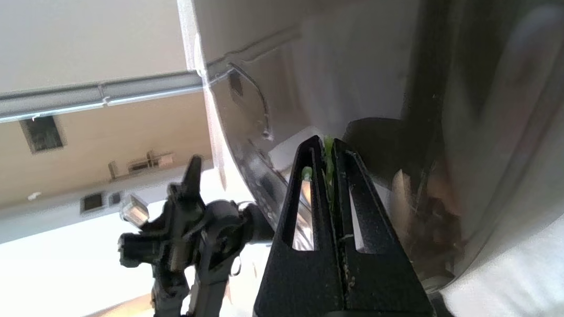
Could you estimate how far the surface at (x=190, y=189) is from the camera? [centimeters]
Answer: 56.6 cm
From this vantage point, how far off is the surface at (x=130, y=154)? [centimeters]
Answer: 263.3 cm
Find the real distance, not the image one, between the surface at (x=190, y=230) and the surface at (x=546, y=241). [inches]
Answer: 18.6 in
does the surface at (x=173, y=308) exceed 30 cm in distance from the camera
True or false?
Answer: True
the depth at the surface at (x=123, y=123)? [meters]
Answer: 2.512 m
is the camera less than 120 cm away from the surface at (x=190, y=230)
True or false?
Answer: True
